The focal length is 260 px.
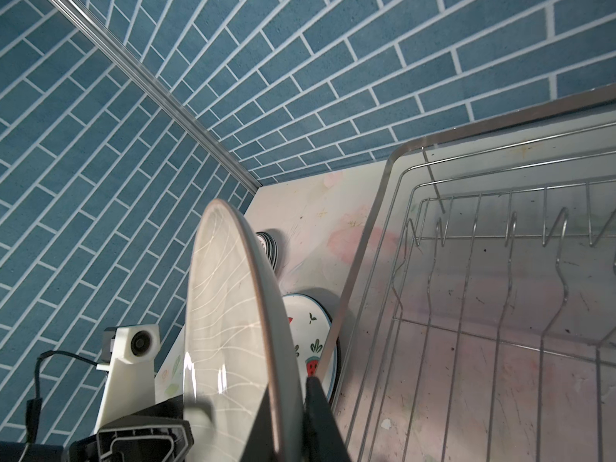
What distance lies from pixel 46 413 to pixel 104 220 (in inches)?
16.08

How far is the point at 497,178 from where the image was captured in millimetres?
378

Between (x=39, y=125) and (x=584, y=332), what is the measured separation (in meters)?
0.905

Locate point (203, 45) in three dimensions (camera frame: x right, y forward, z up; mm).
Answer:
(-212, 524, 349)

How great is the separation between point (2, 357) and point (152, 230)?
1.199 ft

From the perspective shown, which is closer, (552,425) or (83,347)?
(552,425)

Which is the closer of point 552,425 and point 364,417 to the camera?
point 552,425

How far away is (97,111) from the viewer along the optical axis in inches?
23.36

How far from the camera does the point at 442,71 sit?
1.319ft

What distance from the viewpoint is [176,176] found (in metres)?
0.718

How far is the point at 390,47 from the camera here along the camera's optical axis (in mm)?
402

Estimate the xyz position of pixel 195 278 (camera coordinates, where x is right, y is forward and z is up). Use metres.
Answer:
(-0.091, 0.200, -0.036)

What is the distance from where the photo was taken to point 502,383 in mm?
254

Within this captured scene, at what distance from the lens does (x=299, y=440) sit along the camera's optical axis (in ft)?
0.219

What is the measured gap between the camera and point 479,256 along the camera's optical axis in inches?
13.05

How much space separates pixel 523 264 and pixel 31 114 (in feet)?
2.877

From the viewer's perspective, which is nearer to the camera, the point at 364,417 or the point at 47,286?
the point at 364,417
